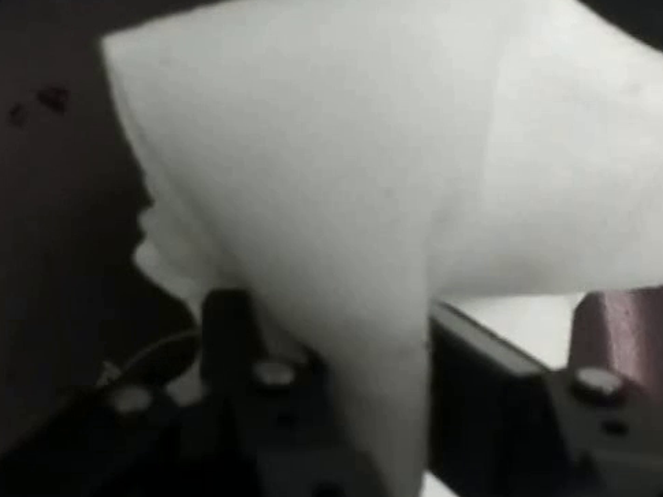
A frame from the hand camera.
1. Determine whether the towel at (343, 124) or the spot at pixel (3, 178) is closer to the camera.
Going with the towel at (343, 124).
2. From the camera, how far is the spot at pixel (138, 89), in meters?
Roughly 0.151 meters from the viewpoint.
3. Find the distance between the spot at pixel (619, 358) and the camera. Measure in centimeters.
It's 28.3 centimeters away.
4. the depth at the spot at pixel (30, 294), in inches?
Depth: 9.1 inches.
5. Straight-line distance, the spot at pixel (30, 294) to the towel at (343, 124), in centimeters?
Best guess: 11.2 centimeters.
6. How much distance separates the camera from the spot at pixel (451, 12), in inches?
Close to 6.1 inches.
